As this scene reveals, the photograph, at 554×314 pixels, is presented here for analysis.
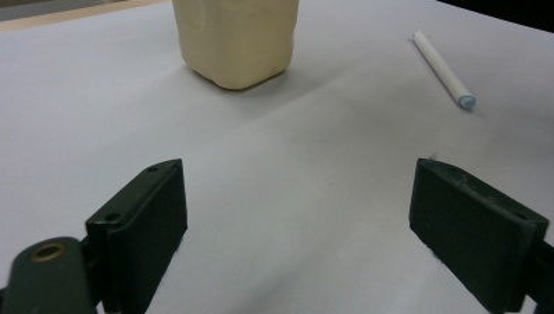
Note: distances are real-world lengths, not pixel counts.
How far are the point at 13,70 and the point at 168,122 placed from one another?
168 millimetres

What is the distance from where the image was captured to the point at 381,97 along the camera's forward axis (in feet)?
0.892

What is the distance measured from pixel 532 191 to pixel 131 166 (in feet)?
0.871

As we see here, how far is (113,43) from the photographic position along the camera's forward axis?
0.314m

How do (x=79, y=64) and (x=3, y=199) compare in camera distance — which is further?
(x=79, y=64)

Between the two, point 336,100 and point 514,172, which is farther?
point 336,100

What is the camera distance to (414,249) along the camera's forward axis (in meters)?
0.164

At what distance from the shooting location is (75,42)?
310 millimetres

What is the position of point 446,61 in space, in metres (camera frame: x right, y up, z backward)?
(0.191, 0.107, -0.337)

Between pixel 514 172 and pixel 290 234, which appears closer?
pixel 290 234

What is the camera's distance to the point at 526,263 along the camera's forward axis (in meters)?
0.064

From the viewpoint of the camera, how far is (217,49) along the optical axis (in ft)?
0.754

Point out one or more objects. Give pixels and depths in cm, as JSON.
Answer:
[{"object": "white pen-like stick", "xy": [442, 70], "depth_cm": 30.0}, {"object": "cup", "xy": [238, 32], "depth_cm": 21.8}]

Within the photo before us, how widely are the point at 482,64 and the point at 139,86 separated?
36.1 cm

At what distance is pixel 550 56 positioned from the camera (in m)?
0.360

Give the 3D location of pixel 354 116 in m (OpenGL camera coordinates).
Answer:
(0.064, 0.034, -0.249)

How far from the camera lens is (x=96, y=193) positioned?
0.174 m

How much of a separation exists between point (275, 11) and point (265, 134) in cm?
9.1
